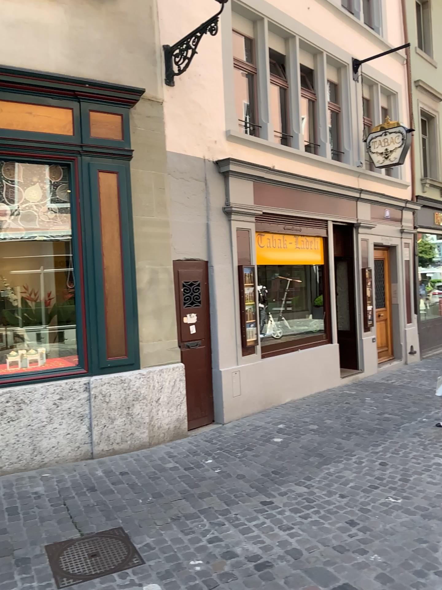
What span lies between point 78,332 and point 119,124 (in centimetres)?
212

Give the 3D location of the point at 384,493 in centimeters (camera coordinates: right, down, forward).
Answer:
(123, 152, 373)

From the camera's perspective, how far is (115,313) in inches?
192

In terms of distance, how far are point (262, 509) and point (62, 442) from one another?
2.07m

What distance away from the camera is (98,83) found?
4801 millimetres

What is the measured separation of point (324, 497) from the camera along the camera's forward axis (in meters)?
3.67

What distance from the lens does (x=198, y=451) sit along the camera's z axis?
15.5ft

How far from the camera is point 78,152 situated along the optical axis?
4.68m

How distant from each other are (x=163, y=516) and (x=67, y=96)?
147 inches

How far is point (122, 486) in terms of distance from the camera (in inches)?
157

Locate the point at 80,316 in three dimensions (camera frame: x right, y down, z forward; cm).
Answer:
(-135, 21, 471)

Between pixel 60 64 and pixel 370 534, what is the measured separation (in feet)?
15.6

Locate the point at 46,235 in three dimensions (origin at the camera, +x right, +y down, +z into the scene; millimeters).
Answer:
(-1685, -557, 4711)

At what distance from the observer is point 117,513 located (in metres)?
3.51

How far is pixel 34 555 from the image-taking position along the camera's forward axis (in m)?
3.02

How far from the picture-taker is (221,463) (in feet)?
14.4

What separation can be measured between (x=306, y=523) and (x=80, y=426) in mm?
2356

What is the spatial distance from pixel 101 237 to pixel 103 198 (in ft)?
1.29
